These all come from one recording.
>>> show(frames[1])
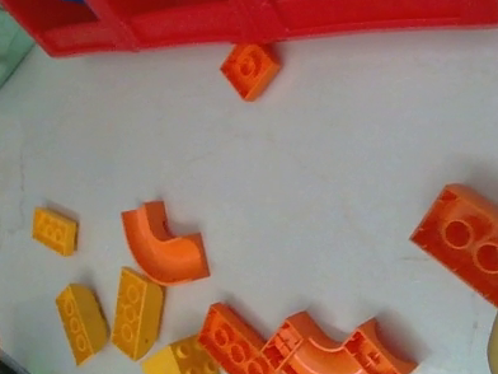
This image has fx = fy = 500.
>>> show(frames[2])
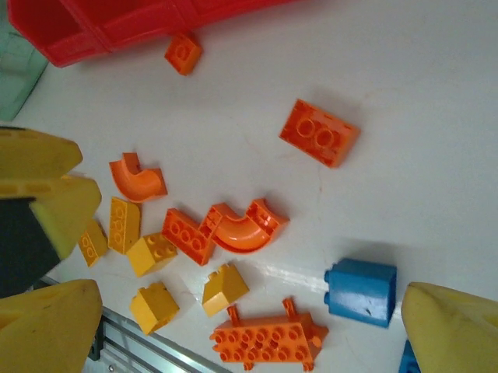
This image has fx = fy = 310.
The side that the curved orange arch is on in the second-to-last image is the left.
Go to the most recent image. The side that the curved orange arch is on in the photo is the left.
